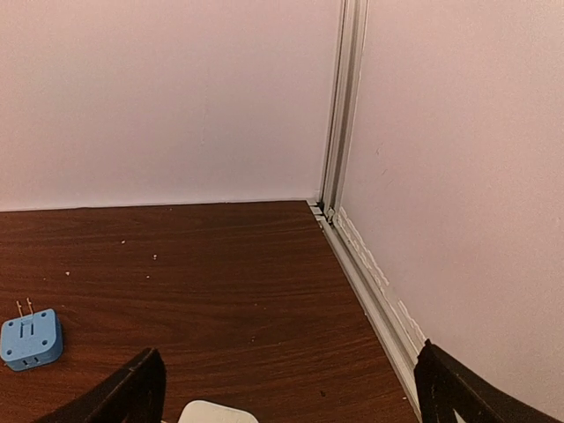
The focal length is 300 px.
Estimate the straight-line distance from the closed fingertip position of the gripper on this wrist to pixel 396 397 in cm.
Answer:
16.6

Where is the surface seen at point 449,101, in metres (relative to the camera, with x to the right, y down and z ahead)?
(0.149, -0.098, 0.233)

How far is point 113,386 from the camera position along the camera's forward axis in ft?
0.206

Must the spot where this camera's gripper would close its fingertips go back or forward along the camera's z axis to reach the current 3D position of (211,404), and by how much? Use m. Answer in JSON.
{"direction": "forward", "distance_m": 0.080}

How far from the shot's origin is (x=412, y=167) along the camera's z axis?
11.88 inches

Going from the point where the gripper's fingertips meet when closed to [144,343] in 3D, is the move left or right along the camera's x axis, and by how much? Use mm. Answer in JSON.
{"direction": "left", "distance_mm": 126}

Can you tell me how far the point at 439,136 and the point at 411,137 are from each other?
47 millimetres

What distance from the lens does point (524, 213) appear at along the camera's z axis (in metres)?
0.163

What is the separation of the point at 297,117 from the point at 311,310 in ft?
0.965

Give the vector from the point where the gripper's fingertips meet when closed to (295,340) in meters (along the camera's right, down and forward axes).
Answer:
(0.007, 0.061, 0.156)

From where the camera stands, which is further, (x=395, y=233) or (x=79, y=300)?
(x=395, y=233)

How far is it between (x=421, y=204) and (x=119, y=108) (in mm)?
426

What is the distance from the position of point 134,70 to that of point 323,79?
0.285 m

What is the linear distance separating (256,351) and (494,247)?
21.2 centimetres

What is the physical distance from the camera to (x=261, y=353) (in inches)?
9.14

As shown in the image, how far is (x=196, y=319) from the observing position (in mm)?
258

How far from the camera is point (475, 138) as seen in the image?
0.208m

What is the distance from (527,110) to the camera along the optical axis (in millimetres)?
152

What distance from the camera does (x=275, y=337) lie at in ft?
0.819

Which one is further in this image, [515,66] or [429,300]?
[429,300]

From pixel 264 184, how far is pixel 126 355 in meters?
0.341

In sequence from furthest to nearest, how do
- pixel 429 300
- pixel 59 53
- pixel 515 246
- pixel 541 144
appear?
pixel 59 53 > pixel 429 300 > pixel 515 246 > pixel 541 144

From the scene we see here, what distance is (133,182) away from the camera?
437 mm

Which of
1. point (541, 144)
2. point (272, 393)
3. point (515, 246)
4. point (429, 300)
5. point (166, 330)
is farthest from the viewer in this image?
point (429, 300)

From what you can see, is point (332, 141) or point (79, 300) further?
point (332, 141)

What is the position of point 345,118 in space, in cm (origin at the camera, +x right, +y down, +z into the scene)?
(9.2, -14.1, 44.3)

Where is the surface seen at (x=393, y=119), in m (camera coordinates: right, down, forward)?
(0.128, -0.108, 0.332)
